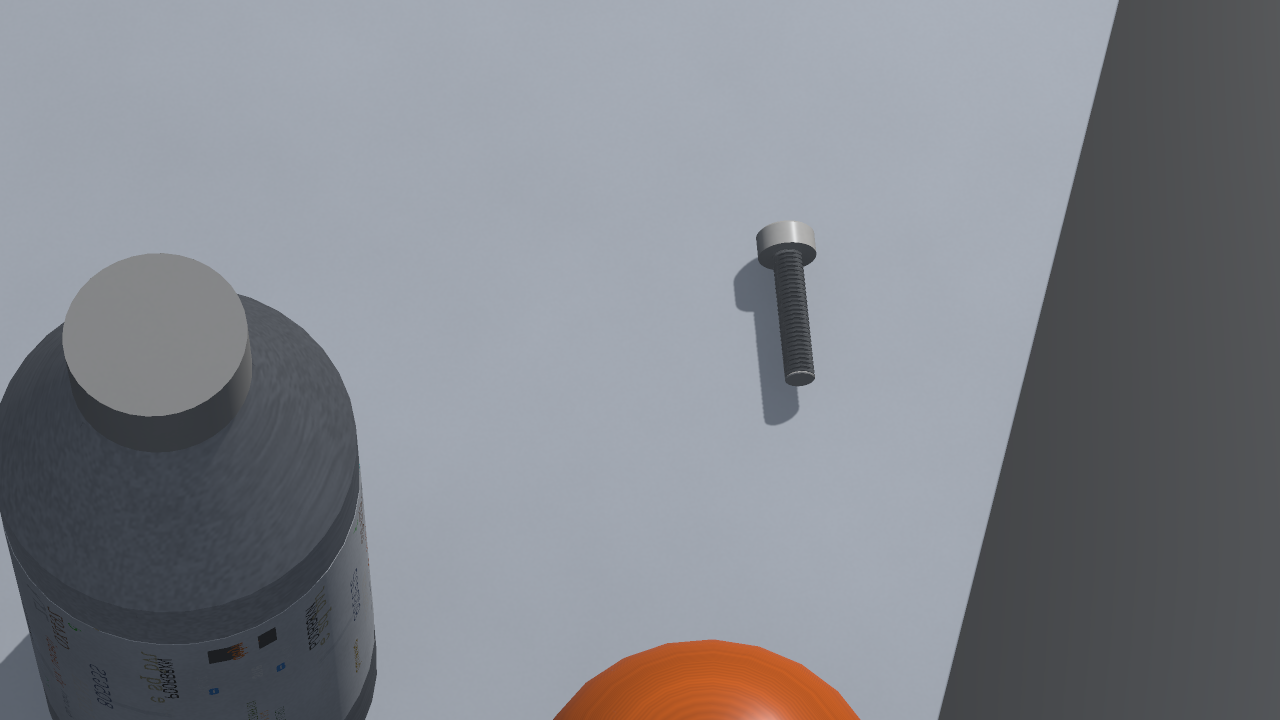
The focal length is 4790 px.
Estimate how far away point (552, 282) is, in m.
0.93
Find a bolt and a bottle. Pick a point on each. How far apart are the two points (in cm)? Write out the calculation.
Bolt: at (788, 264), depth ≈ 92.6 cm
Bottle: at (187, 507), depth ≈ 79.0 cm
Gap in the image plane ≈ 11.2 cm
Depth gap = 92.6 - 79.0 = 13.6 cm
Distance = √(gap in the image plane² + depth gap²) = √(11.2² + 13.6²) = 17.6 cm
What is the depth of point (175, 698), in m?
0.83
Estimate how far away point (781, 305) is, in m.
0.92
